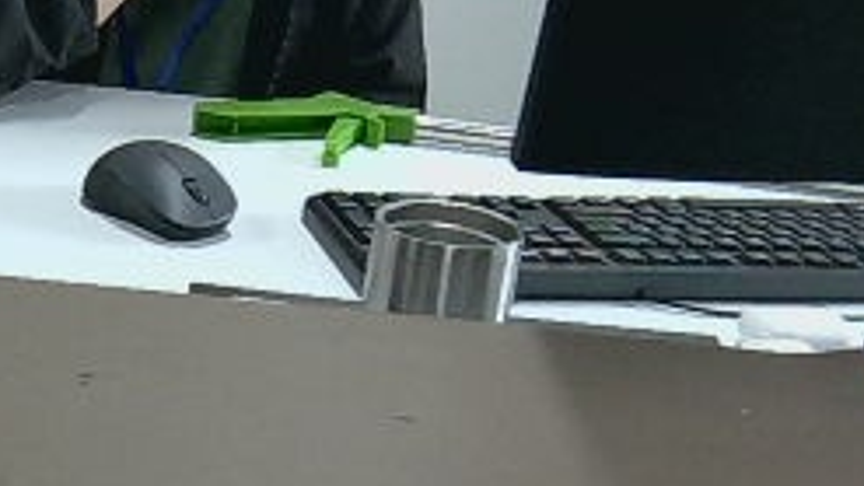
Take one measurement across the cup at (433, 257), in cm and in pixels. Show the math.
Physical size ≈ 5.5 cm
Endpoints: (370, 252), (516, 265)
Apparent size = √((516 − 370)² + (265 − 252)²) = 147 px
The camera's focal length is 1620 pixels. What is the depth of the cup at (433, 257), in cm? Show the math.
Distance from the camera = focal length × physical size ÷ apparent size = 1620 × 5.5 ÷ 147 = 60.6 cm
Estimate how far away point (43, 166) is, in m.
1.044
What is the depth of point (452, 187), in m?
1.077
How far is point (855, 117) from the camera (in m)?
0.664
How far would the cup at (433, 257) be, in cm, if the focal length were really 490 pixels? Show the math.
Distance from the camera = focal length × physical size ÷ apparent size = 490 × 5.5 ÷ 147 = 18.3 cm
